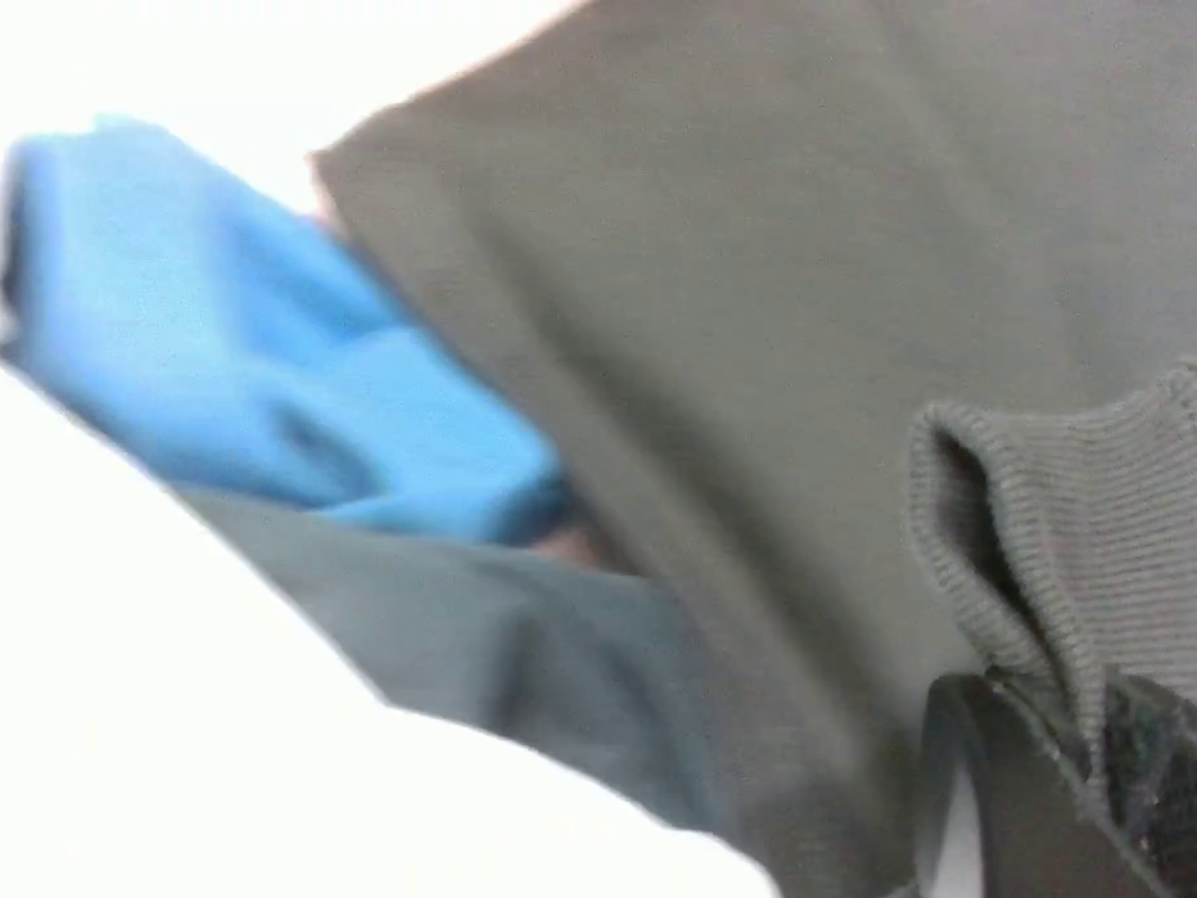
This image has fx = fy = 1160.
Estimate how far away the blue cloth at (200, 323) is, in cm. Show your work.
True size ≈ 10.0 cm
Edges: (12, 184), (494, 541)
Size in pixels = √((494 - 12)² + (541 - 184)²) = 600 px
Distance from the camera = focal length × true size / size in pixels = 1160 × 10.0 / 600 = 19.3 cm
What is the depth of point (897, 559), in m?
0.224
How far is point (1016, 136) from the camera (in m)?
0.227
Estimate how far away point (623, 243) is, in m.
0.247
